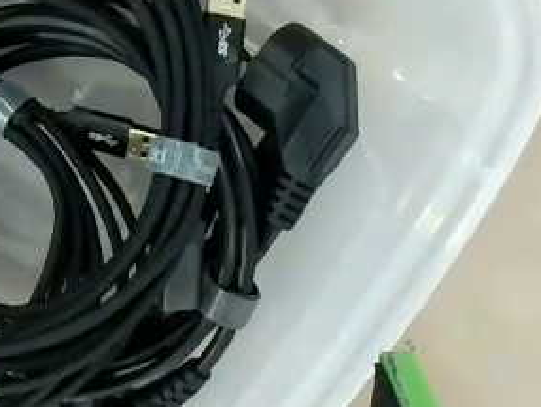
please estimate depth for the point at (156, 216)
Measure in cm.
20.9
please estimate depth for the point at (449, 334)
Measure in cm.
31.3
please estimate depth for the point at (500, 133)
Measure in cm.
16.3
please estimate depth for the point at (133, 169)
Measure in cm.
25.5
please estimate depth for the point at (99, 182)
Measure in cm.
22.3
